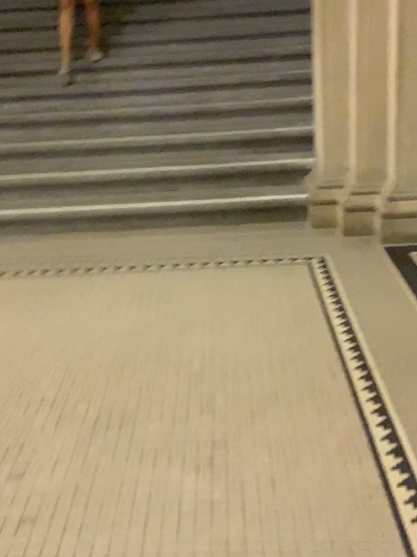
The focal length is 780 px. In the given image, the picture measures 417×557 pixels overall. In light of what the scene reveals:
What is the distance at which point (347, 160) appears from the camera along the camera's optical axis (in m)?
4.45

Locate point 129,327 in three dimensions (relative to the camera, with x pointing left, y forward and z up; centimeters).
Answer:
(35, 344, -22)

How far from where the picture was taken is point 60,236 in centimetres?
470

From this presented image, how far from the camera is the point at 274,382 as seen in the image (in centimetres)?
288

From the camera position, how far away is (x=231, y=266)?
13.4ft

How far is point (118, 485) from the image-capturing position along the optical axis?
7.70 ft

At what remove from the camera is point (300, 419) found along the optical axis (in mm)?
2633

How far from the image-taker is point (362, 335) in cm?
321

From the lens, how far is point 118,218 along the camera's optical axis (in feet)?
16.2

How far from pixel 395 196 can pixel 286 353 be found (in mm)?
1585

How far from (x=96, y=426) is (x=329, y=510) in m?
0.86

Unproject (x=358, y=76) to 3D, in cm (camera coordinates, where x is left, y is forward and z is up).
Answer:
(-84, 428, 112)

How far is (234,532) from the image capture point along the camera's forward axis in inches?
83.5

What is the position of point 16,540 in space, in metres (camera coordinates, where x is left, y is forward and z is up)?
(0.51, 2.13, -0.69)
